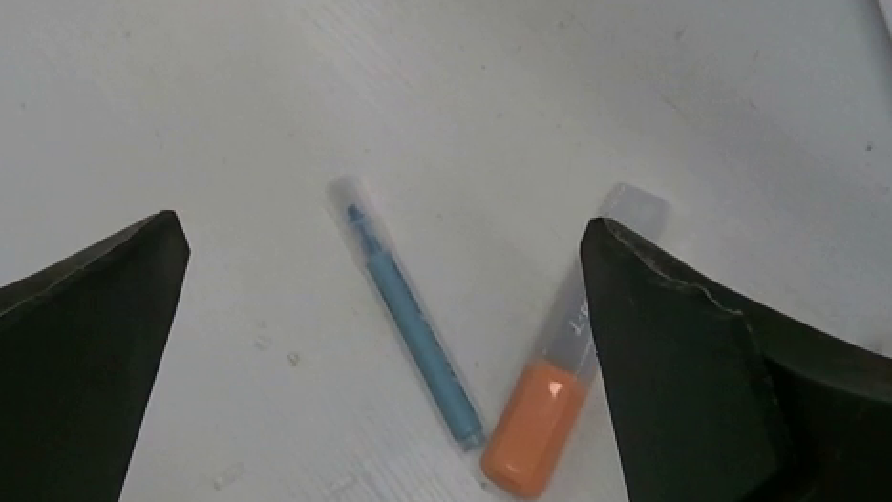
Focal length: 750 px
How far forward of the tool tip is the blue pen at (377, 254), along the tool axis?
(a) 45 cm
(b) 14 cm
(c) 8 cm
(d) 25 cm
c
Where's the orange highlighter at (524, 447) relative to the claw, left or right?
(a) right
(b) left
a
Compute the lateral displacement of the blue pen at (377, 254) from the center of the fingertips. No need to be exact.
1 cm left
